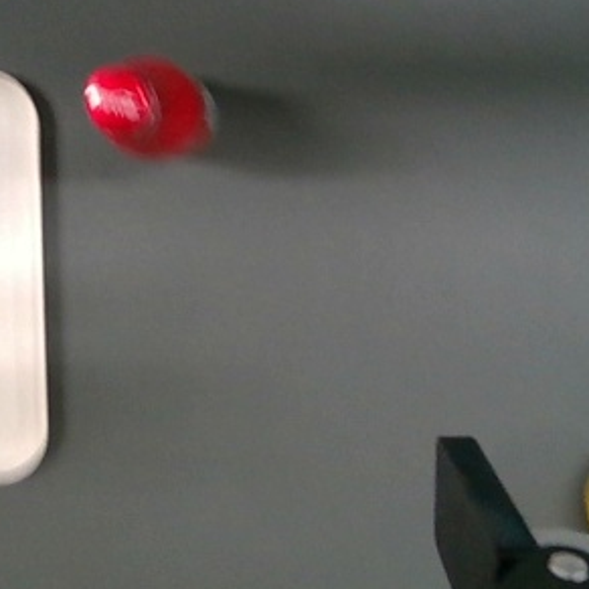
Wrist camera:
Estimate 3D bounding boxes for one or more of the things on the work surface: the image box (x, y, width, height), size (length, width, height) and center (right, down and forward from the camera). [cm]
1. red ball: [83, 57, 130, 101], [4.6, 4.4, 17.9], [-6.7, -9.6, 40.7] cm

